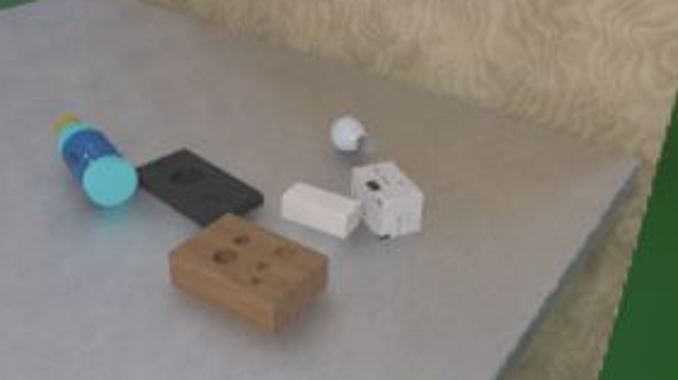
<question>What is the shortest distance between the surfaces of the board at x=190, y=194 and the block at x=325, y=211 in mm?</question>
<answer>28 millimeters</answer>
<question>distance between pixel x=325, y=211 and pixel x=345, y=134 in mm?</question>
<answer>152 millimeters</answer>
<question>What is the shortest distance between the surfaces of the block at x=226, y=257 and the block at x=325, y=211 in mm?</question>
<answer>60 millimeters</answer>
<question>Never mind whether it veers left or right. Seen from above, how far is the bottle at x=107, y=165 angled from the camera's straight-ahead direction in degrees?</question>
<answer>36°</answer>
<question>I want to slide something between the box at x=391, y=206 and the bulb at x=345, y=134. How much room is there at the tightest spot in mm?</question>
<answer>69 millimeters</answer>
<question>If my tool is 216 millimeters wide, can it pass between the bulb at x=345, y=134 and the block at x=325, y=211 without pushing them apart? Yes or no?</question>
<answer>No</answer>
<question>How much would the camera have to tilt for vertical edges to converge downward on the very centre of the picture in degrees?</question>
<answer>57°</answer>
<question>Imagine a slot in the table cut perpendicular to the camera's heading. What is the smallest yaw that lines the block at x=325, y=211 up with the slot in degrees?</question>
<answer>28°</answer>
